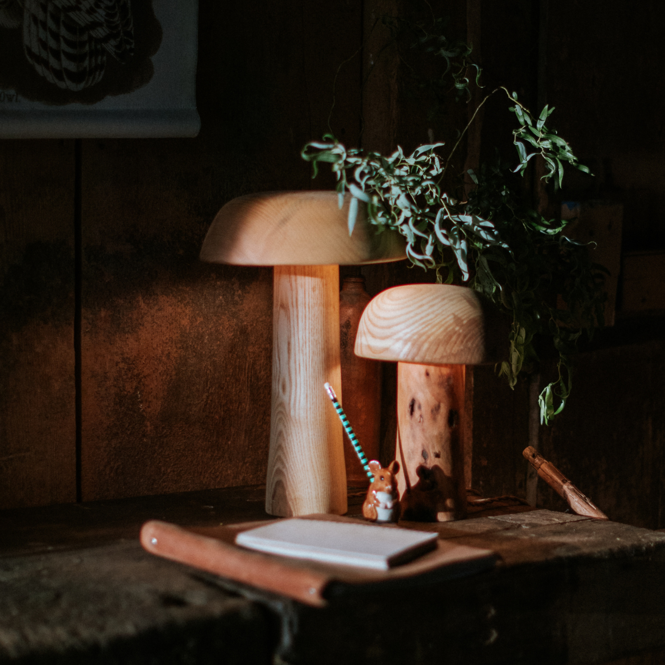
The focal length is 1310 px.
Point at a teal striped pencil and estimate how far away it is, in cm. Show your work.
Position in the image: (348, 429)
Endpoints: (326, 381), (372, 481)
Size in the image = sqrt((372 - 326)^2 + (481 - 381)^2) = 110 px
True size: about 12.3 cm
Depth = focal length * true size / size in the image = 1310 * 12.3 / 110 = 146.5 cm
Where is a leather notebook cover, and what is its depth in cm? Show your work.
Position in the image: (303, 570)
Endpoints: (146, 549), (491, 565)
Size in the image = sqrt((491 - 146)^2 + (565 - 549)^2) = 345 px
True size: about 32.9 cm
Depth = focal length * true size / size in the image = 1310 * 32.9 / 345 = 124.9 cm
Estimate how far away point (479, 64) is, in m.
1.757
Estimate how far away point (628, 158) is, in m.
1.933
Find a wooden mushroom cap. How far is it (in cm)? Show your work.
Position in the image: (296, 231)
Endpoints: (209, 229), (402, 237)
Size in the image = sqrt((402 - 209)^2 + (237 - 229)^2) = 193 px
True size: about 21.1 cm
Depth = focal length * true size / size in the image = 1310 * 21.1 / 193 = 143.2 cm
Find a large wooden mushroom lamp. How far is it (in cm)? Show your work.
Position in the image: (302, 330)
Endpoints: (294, 191), (310, 510)
Size in the image = sqrt((310 - 294)^2 + (510 - 191)^2) = 319 px
True size: about 36.3 cm
Depth = focal length * true size / size in the image = 1310 * 36.3 / 319 = 149.1 cm
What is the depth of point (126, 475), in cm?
163.0
